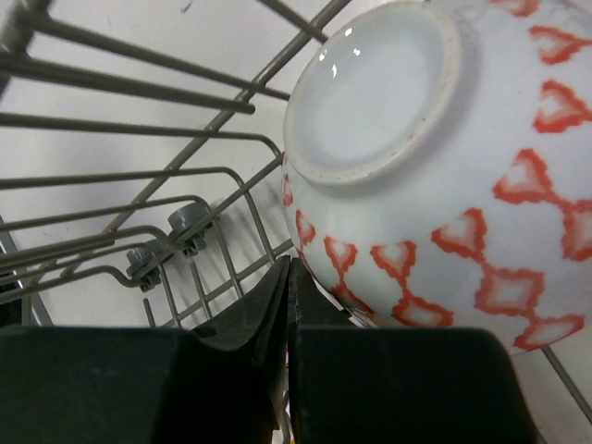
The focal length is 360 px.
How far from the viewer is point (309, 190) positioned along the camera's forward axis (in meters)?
0.10

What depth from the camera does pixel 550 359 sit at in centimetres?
16.2

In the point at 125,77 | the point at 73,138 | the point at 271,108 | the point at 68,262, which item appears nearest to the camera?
the point at 68,262

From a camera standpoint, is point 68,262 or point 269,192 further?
point 269,192

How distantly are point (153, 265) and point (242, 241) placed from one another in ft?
0.20

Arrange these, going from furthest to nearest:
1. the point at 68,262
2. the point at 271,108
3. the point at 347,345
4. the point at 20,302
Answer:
the point at 20,302
the point at 271,108
the point at 68,262
the point at 347,345

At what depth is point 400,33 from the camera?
0.09m

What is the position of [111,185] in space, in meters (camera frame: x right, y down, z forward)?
(-0.159, -0.029, 0.299)

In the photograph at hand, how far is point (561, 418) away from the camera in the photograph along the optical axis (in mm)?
167

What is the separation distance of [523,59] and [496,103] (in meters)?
0.01

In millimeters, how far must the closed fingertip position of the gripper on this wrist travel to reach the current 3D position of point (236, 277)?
70

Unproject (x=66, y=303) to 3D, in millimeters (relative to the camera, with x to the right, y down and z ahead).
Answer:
(-232, 82, 351)

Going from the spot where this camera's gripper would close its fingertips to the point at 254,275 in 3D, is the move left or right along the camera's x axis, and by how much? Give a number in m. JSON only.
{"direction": "left", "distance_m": 0.027}

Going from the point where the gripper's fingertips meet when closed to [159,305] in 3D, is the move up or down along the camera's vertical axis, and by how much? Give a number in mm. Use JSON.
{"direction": "down", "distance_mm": 51}

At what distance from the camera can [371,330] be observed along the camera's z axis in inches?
1.30

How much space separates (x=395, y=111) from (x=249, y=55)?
171 mm

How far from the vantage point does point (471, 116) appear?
0.08 meters

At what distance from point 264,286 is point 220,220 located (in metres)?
0.15

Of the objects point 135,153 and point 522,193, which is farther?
point 135,153

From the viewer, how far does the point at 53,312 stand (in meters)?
0.36

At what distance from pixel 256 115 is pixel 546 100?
181 millimetres

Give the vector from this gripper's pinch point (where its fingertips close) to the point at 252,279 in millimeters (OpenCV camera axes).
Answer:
(-29, 22, 95)

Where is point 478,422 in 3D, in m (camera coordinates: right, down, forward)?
(0.014, 0.016, 0.029)

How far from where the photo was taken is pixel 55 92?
1.027 feet

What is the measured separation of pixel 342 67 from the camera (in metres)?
0.10

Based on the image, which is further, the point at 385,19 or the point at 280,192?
the point at 280,192
